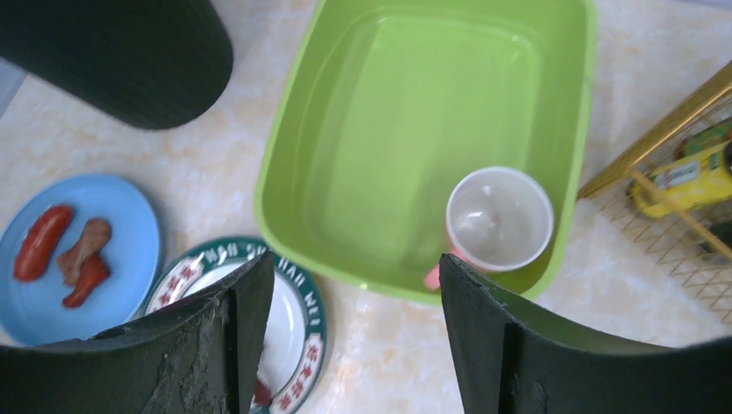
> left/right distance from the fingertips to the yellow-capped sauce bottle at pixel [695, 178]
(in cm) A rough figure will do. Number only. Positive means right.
25
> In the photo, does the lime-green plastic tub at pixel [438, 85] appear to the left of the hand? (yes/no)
No
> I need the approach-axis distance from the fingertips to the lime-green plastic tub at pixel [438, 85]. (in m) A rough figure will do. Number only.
0.32
